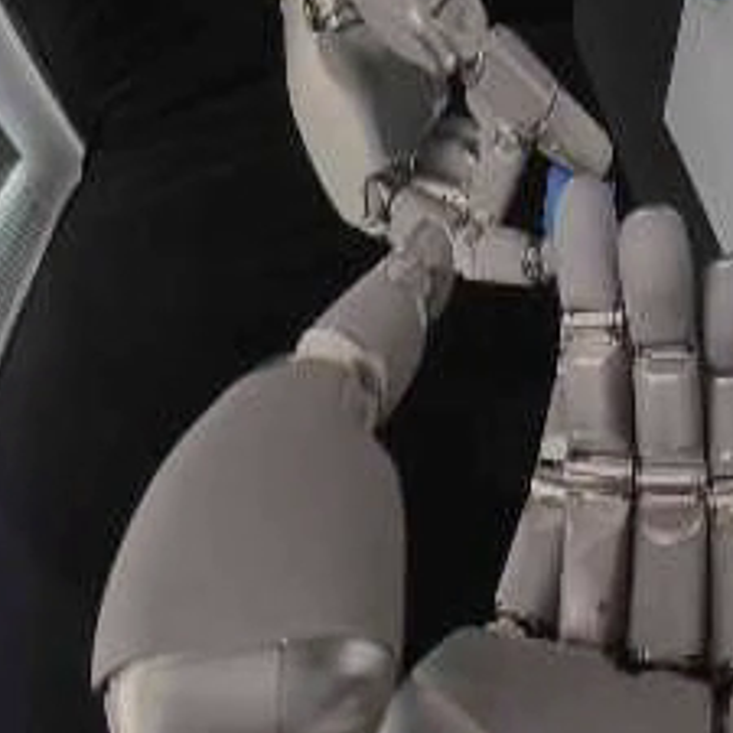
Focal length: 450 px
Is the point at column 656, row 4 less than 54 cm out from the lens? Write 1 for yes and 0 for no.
1
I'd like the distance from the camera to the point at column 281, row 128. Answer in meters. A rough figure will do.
about 1.16 m
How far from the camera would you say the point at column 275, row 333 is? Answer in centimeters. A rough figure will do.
about 84 cm
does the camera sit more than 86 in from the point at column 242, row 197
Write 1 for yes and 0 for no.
0
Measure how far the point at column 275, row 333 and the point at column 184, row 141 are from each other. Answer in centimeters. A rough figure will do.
about 81 cm
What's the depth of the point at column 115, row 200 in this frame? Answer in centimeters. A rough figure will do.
about 130 cm
